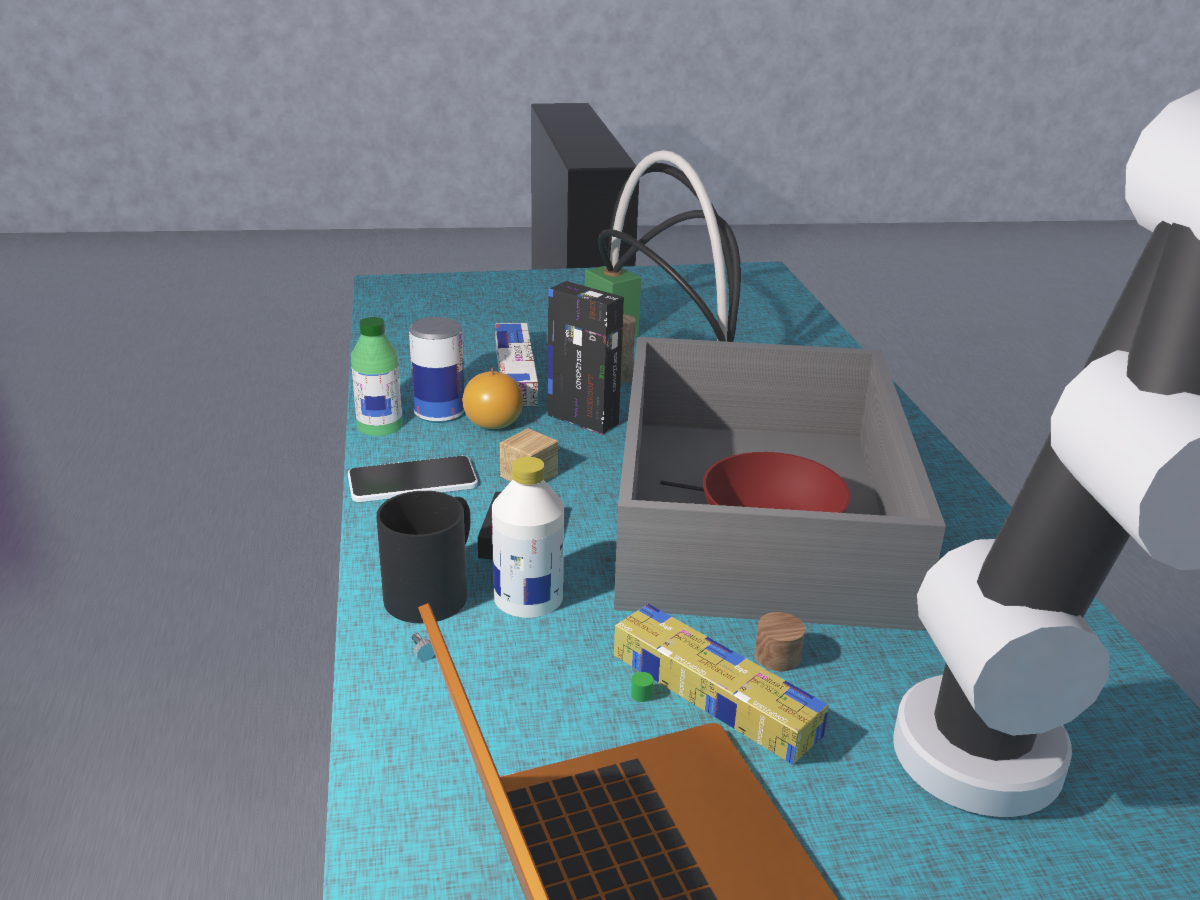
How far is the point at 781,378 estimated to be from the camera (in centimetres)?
138.1

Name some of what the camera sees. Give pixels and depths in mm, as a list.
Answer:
- box (517, 358): 1514 mm
- can (437, 369): 1383 mm

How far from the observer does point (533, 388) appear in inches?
57.44

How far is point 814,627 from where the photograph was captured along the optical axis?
1.074 m

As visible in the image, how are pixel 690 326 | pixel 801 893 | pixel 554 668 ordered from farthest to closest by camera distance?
pixel 690 326 > pixel 554 668 > pixel 801 893

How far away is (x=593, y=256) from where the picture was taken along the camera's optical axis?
232.4 cm

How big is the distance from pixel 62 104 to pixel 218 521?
93.99 inches

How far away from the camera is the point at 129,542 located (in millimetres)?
2492

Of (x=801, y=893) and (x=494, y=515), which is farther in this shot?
(x=494, y=515)

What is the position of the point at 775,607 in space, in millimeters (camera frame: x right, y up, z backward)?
(169, -152, -1074)

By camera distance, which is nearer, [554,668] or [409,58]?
[554,668]

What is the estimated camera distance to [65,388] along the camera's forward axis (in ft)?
10.355

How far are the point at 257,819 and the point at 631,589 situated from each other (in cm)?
104.8

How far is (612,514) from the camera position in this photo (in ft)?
4.078

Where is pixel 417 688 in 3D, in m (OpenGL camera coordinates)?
(-0.161, -0.211, -0.983)

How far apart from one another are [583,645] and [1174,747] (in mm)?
517

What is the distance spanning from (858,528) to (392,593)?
44.1 cm

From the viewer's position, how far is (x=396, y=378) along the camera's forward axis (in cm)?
137.1
